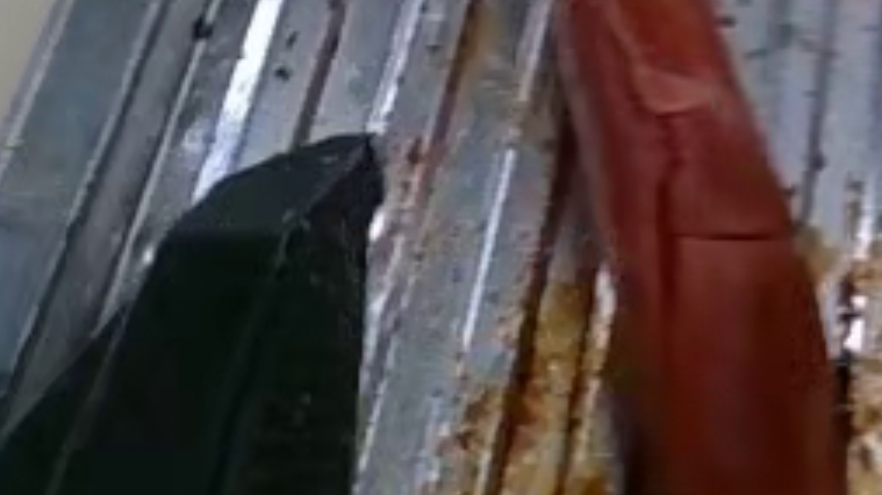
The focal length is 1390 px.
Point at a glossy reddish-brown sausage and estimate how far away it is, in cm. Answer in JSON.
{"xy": [695, 374], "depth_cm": 12.0}
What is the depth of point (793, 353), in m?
0.122
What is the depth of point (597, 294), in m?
0.130
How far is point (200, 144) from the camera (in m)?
0.123
